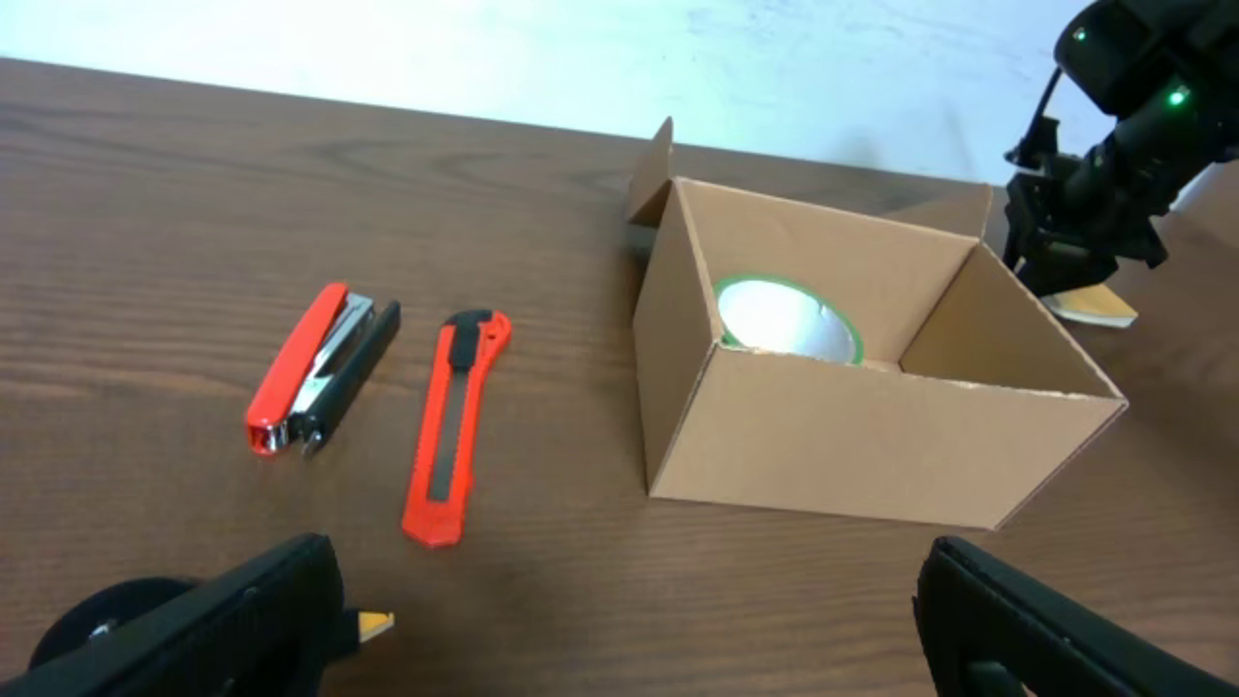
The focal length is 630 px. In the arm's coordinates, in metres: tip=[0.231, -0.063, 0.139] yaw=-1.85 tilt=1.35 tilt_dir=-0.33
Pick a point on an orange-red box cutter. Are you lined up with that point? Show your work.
Orange-red box cutter: pixel (475, 332)
Going straight down, the gripper lands: below the picture
Error right in the picture ≈ -0.051 m
Error up in the picture ≈ 0.218 m
Picture right, in the arm's axes = (cos(yaw), sin(yaw)) = (cos(-1.85), sin(-1.85)) = (-0.276, -0.961)
Picture up, in the arm's axes = (-sin(yaw), cos(yaw)) = (0.961, -0.276)
Move = error right * picture right + error up * picture up = -0.051 * (-0.276, -0.961) + 0.218 * (0.961, -0.276) = (0.224, -0.011) m
Target = tip + move = (0.231, -0.063) + (0.224, -0.011) = (0.455, -0.074) m
Length of the move = sqrt(0.224^2 + (-0.011)^2) = 0.224 m
Lined up (within 0.02 m)? 0.224 >= 0.02, so no
